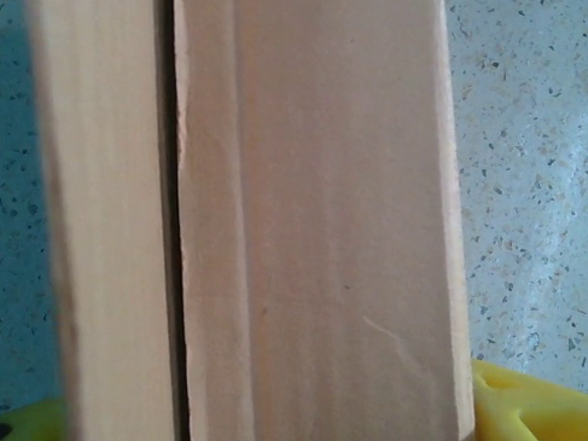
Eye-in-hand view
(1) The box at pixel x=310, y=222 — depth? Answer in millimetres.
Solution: 63 millimetres.
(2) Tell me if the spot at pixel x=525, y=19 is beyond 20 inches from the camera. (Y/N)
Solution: N.
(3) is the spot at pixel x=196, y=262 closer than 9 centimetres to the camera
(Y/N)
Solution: Y.
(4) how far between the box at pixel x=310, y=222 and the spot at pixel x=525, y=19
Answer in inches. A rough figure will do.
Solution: 6 inches.
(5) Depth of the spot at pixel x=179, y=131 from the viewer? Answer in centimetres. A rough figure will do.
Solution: 6 centimetres.
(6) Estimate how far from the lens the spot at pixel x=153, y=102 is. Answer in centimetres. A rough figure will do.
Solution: 6 centimetres.
